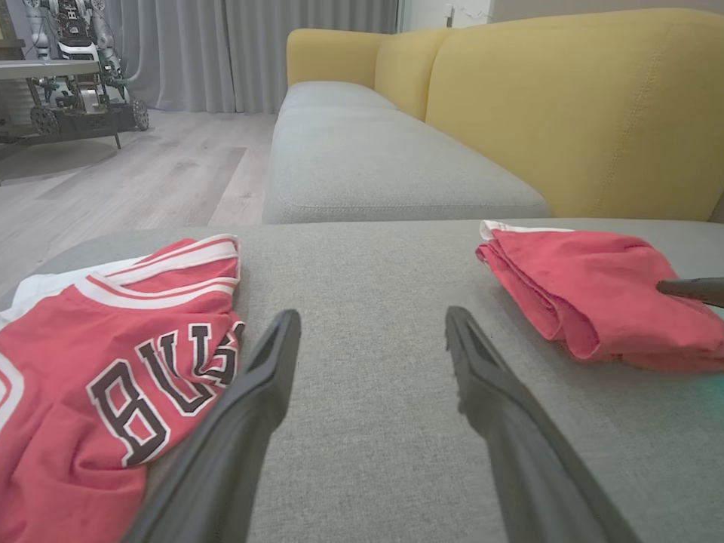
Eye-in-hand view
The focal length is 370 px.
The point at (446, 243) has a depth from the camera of 16.1 inches.
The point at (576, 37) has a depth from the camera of 27.6 inches.
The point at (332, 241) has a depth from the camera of 16.2 inches.
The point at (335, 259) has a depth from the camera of 14.7 inches.
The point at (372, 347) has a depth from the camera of 10.6 inches.
